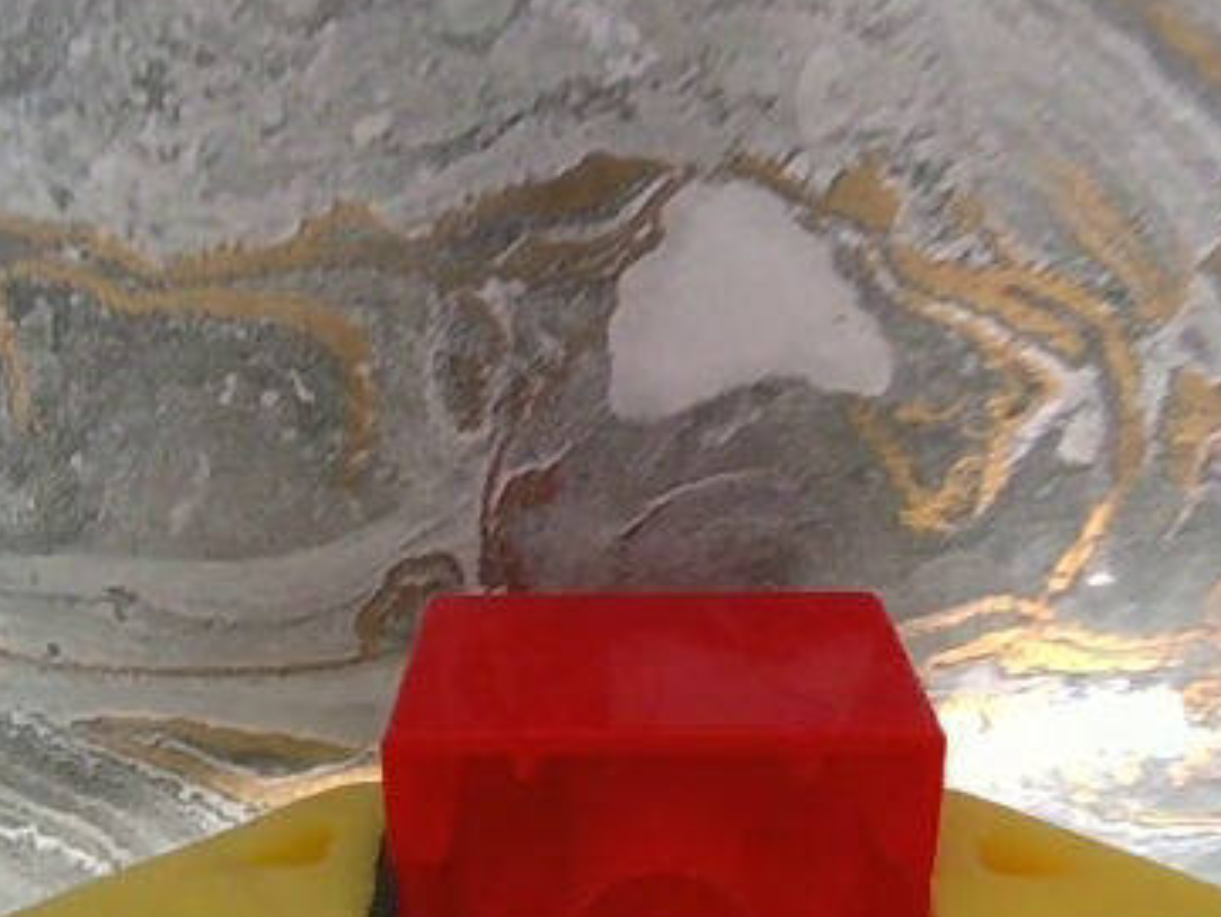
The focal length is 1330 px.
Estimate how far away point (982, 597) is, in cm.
10.7
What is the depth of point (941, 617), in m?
0.107
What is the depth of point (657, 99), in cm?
9.6
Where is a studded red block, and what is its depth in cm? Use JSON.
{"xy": [664, 800], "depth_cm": 7.7}
